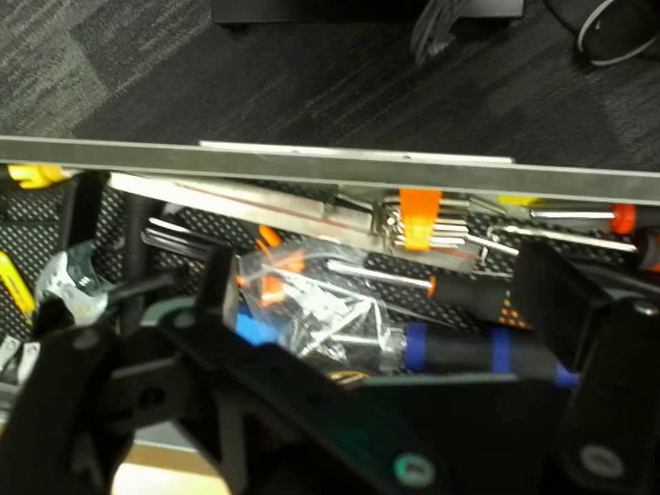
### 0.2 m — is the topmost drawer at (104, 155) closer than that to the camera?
no

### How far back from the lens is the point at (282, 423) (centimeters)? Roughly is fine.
About 8 cm.

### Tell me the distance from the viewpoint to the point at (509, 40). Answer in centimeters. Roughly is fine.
I'd estimate 110 cm.

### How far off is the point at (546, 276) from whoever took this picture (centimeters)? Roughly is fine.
Roughly 15 cm from the viewpoint.

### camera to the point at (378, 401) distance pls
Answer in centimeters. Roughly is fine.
The depth is 8 cm.

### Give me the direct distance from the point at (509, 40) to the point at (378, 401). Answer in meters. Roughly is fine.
The distance is about 1.19 m.

